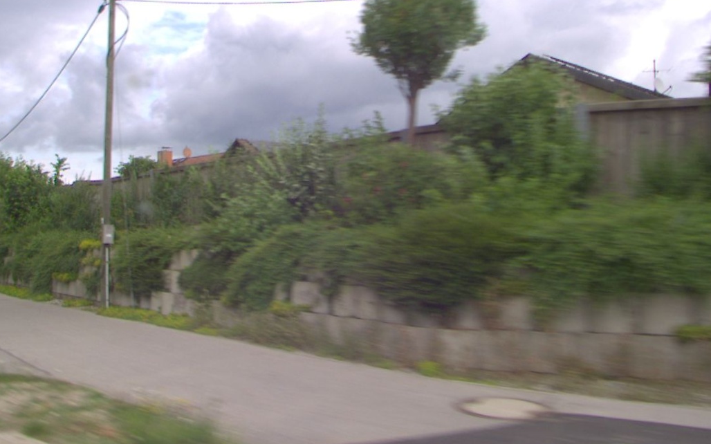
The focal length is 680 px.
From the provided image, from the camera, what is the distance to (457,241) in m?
7.48

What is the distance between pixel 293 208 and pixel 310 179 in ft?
3.48

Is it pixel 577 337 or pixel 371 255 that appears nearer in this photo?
pixel 577 337

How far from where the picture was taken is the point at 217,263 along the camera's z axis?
447 inches

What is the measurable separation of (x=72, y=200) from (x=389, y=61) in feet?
42.3

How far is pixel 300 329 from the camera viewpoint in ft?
29.1

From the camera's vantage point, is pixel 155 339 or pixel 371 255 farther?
pixel 155 339

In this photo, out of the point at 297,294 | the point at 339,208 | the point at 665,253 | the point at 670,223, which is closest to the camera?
the point at 665,253

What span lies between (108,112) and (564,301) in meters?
10.6

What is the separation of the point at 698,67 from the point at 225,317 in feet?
23.7

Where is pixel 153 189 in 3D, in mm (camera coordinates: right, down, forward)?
(-4831, -749, 15896)

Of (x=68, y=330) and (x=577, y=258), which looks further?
(x=68, y=330)

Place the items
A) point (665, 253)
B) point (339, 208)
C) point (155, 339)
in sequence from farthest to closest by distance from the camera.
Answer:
point (339, 208) > point (155, 339) > point (665, 253)

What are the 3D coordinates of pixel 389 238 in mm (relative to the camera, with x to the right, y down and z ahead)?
(394, 187, 8227)

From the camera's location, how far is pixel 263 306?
9961 millimetres

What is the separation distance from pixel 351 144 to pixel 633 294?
17.8ft

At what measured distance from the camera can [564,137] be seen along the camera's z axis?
9.17 meters

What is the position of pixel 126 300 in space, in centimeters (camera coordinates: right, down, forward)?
(-480, 157, 1389)

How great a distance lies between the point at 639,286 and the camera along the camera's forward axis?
7.18m

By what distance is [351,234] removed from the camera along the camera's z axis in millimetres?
9406

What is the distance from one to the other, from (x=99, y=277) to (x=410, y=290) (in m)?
9.90

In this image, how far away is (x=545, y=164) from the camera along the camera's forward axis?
9.22 m

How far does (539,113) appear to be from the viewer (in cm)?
861
